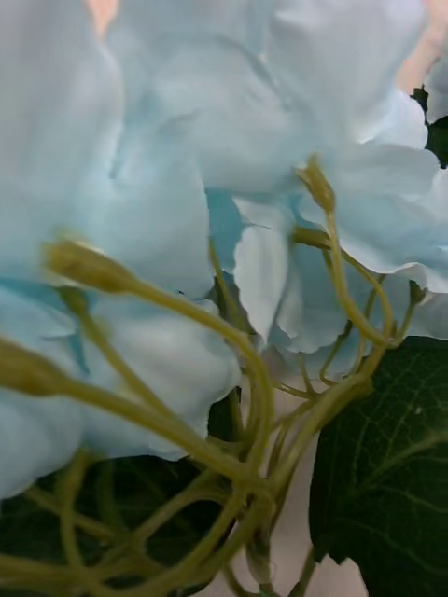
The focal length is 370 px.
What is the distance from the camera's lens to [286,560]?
118mm

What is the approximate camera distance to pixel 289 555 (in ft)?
0.389

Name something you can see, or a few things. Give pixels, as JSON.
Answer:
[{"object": "dark leaf", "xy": [392, 466]}]
